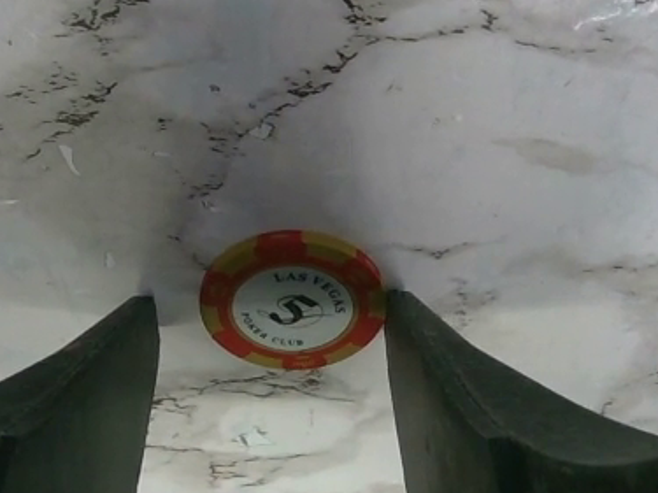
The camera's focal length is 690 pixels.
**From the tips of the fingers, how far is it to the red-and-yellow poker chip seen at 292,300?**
0.006 m.

